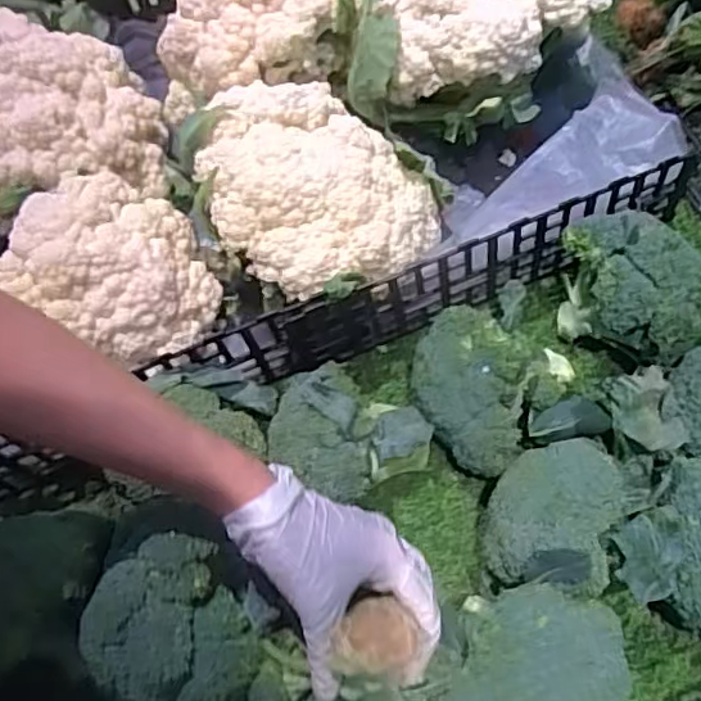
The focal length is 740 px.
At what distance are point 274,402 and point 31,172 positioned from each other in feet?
0.981

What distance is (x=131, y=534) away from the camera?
1.646 feet

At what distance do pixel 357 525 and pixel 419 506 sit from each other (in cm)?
17.4

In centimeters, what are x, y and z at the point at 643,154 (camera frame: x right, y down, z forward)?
(26.5, -17.6, 65.3)

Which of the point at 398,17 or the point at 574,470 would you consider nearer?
the point at 574,470

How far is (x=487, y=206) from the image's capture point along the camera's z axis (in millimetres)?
677

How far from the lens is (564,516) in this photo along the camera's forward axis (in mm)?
477

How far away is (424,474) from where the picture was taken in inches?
24.47

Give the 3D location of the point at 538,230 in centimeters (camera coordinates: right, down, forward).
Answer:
(15.5, -9.9, 60.1)

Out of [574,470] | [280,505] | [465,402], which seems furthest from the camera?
[465,402]

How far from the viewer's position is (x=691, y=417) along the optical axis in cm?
50.6

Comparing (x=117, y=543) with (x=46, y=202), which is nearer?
(x=117, y=543)

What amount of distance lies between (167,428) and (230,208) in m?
0.240

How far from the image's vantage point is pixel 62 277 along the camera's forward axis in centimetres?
57.2

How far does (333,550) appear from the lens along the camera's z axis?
43.0 cm

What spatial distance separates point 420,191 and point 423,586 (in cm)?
35.9

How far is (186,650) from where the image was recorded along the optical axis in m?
0.455

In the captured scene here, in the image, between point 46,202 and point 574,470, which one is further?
point 46,202

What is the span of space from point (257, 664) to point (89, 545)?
0.160 metres

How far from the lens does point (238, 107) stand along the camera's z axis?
628mm

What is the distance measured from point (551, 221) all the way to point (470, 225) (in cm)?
9.7

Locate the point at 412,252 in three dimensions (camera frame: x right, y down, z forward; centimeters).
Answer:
(5.4, -8.3, 62.4)

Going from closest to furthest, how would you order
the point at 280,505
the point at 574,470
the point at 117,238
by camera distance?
1. the point at 280,505
2. the point at 574,470
3. the point at 117,238
